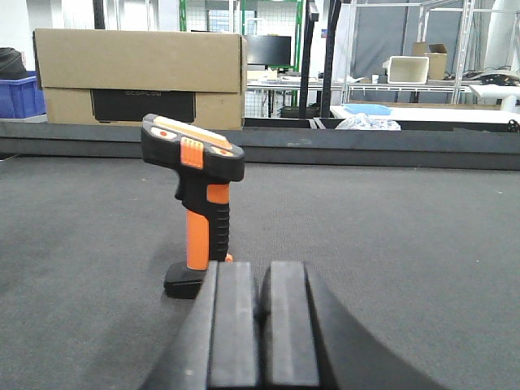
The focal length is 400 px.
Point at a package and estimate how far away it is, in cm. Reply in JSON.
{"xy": [103, 76], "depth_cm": 98.9}
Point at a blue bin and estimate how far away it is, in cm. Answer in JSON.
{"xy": [22, 101], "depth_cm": 179.3}
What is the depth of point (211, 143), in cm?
39.7
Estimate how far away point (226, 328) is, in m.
0.086
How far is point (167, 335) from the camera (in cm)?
36.6
